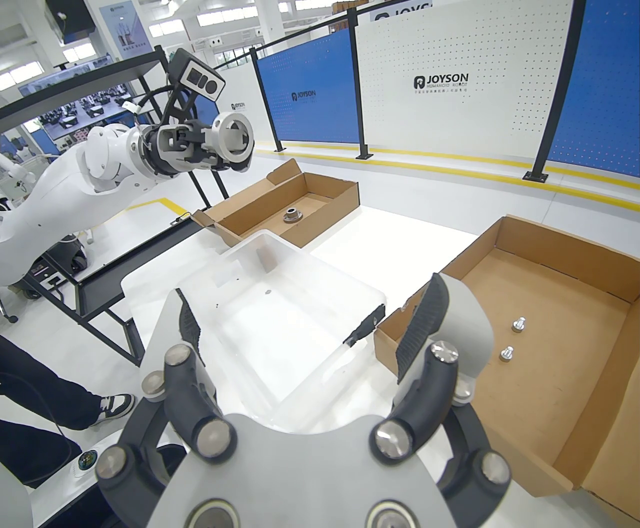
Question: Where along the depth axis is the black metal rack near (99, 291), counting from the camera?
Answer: About 38.1 inches from the camera.

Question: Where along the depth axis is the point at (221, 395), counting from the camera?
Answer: About 13.6 inches from the camera.

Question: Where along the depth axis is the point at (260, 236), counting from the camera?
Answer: About 19.0 inches from the camera.

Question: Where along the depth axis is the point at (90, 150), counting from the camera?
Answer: About 13.2 inches from the camera.

